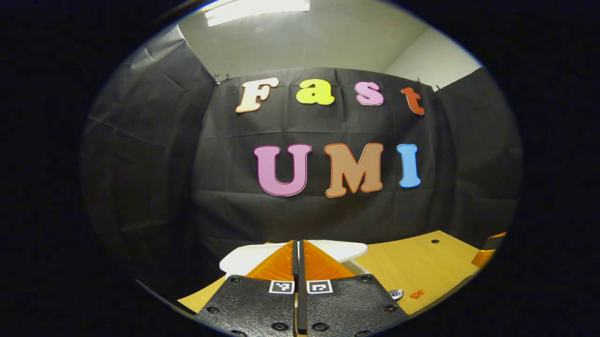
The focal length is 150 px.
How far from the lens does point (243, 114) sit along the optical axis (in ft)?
2.616

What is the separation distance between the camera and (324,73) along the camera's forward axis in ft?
2.603

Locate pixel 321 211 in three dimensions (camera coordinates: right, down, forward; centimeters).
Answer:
(10.7, 24.0, 72.0)

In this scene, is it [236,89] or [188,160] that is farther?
[236,89]

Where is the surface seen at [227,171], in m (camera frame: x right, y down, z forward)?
(-0.416, 0.006, 0.773)

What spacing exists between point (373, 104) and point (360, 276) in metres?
0.962

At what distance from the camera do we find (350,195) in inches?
28.25

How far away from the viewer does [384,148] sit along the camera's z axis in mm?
723

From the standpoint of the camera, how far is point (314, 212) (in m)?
0.723

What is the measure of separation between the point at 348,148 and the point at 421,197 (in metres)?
0.564

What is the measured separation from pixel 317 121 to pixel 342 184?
40.1 cm

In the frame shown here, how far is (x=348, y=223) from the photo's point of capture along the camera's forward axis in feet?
2.336

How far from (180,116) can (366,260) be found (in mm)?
1188

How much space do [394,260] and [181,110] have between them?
1.297 m

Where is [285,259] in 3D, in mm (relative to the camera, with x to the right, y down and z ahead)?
(-12, 84, 103)

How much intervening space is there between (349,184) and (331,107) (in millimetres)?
501

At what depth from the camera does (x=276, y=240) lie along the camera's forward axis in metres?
0.737

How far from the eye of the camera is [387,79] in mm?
751

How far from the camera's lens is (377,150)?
71.9cm
